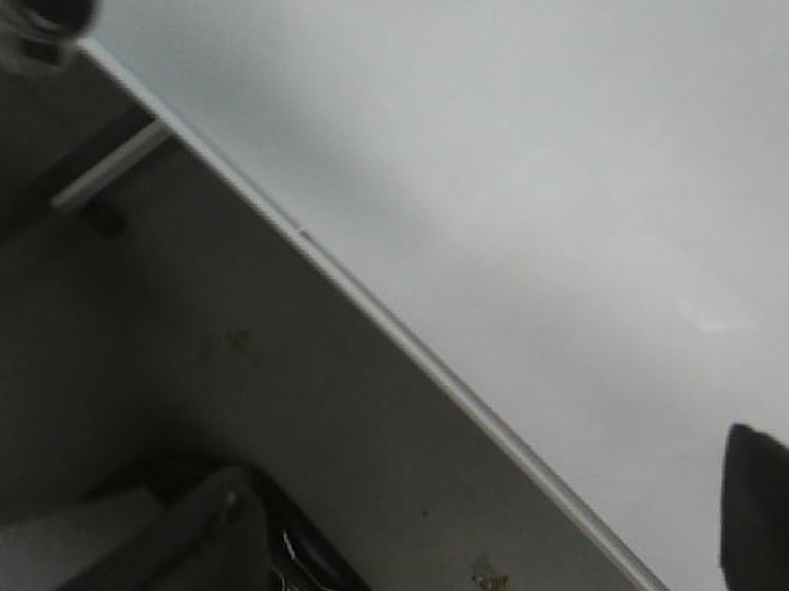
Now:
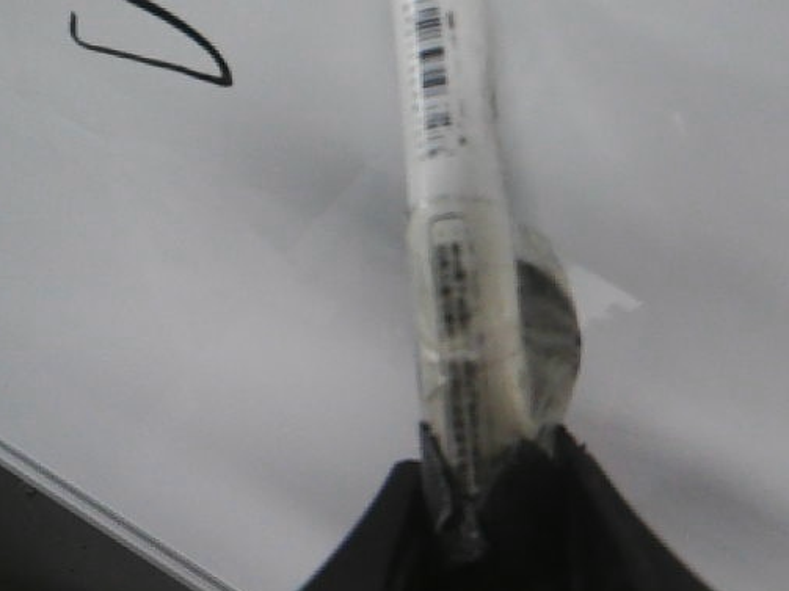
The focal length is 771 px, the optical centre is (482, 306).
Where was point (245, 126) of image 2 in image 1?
[611, 43]
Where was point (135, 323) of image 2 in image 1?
[476, 162]
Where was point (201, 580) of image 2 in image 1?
[434, 365]
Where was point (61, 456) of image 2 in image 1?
[365, 259]
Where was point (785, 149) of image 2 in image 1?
out of view
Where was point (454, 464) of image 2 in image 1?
moved
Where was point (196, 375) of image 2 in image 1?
[504, 203]
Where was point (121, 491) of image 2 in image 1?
[401, 290]
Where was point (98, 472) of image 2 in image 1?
[389, 273]
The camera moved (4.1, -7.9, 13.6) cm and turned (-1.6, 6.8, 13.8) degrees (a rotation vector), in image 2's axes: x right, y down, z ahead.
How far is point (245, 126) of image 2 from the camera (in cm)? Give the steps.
Same point in image 1: (611, 43)
Lens distortion: small
With the camera's turn undone = (611, 43) rotated by (1.6, -6.8, -13.8) degrees = (451, 9)
Shift in x = 451 - 245 = 206 px
Pixels from centre = 451 - 482 = -31 px
Depth = (focal length * move right - pixels from centre * move ahead) / shift = (771 * 4.1 - (-31) * 13.6) / 206 = (3161.1 - (-421.6)) / 206 = 3582.7 / 206 = 17.4 cm
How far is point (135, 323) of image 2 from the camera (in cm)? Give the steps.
Same point in image 1: (476, 162)
Lens distortion: small
With the camera's turn undone = (476, 162) rotated by (1.6, -6.8, -13.8) degrees = (347, 155)
Shift in x = 347 - 135 = 212 px
Pixels from centre = 347 - 482 = -135 px
Depth = (focal length * move right - pixels from centre * move ahead) / shift = (771 * 4.1 - (-135) * 13.6) / 212 = (3161.1 - (-1836)) / 212 = 4997.1 / 212 = 23.6 cm
